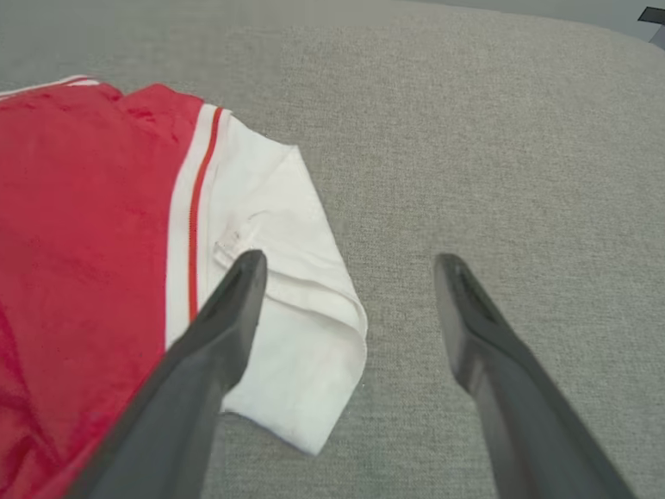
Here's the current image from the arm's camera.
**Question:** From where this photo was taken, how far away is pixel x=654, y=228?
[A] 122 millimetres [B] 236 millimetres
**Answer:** [B]

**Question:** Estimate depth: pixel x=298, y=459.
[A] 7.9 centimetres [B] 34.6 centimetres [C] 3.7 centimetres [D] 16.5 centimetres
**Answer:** [D]

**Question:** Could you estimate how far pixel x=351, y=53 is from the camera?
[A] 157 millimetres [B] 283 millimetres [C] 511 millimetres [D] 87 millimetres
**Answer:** [B]

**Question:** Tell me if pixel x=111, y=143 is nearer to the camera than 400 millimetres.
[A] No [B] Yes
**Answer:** [B]

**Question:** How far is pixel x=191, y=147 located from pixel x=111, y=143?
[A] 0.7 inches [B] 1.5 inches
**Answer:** [B]

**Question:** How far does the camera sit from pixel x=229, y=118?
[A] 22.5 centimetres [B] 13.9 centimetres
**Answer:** [A]

